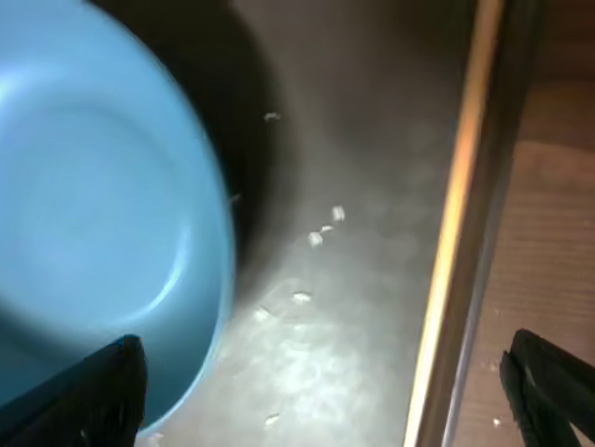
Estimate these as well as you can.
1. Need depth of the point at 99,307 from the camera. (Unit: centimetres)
22.3 cm
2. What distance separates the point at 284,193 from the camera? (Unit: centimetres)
19.2 cm
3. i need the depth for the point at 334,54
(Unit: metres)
0.176 m
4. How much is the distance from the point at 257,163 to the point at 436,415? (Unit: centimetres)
15.5 cm
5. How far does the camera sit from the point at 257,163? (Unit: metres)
0.192 m
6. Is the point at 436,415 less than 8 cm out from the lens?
No
